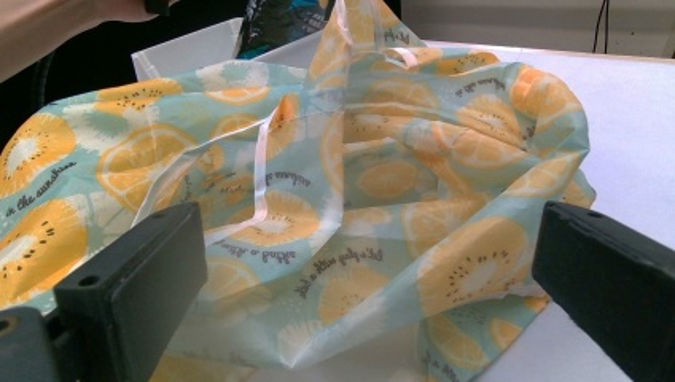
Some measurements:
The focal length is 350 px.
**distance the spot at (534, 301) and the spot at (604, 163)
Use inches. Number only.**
5.6

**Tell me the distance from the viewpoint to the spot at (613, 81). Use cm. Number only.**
33.3

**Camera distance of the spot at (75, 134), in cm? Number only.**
15.8

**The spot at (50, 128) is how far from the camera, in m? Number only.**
0.159

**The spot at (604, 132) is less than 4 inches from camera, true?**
Nope

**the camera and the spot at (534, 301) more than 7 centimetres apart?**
Yep

